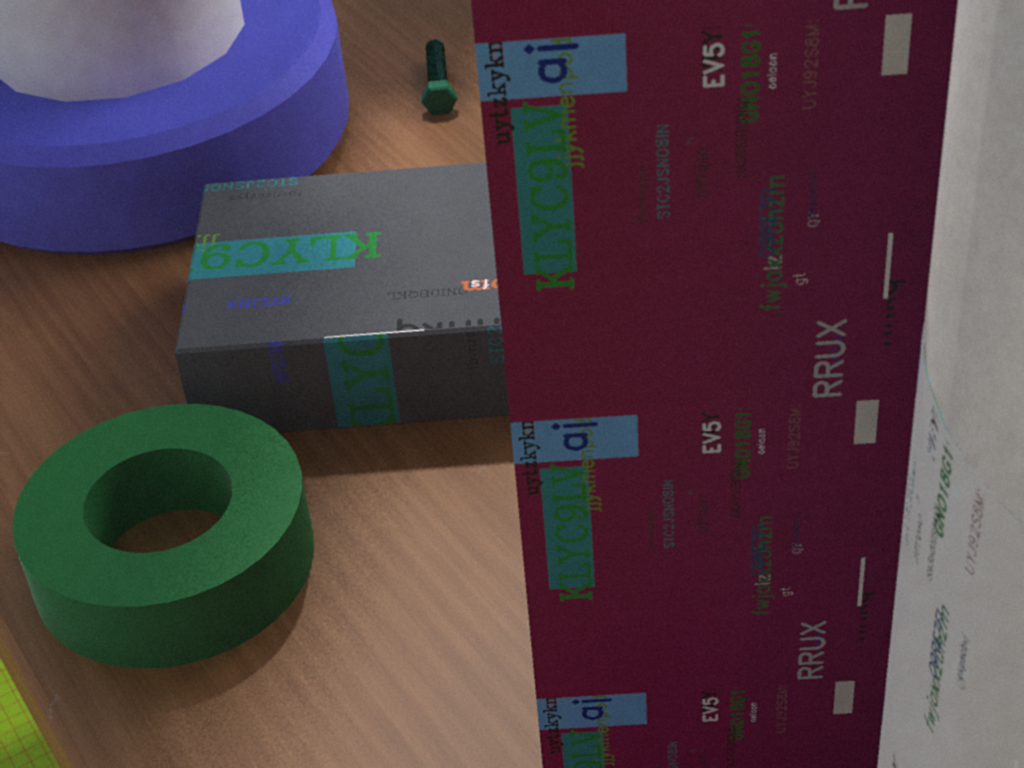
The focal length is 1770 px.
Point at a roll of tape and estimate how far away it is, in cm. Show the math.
Pixel: (183, 582)
Endpoints: (28, 582), (304, 490)
Size in pixels = sqrt((304 - 28)^2 + (582 - 490)^2) = 291 px
Real size: about 6.0 cm
Distance = focal length * real size / size in pixels = 1770 * 6.0 / 291 = 36.5 cm
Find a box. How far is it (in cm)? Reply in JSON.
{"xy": [346, 300], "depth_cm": 41.2}
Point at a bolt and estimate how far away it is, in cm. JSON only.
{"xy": [437, 83], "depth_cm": 51.9}
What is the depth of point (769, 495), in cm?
26.0
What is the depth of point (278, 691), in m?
0.359
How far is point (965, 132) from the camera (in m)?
0.161
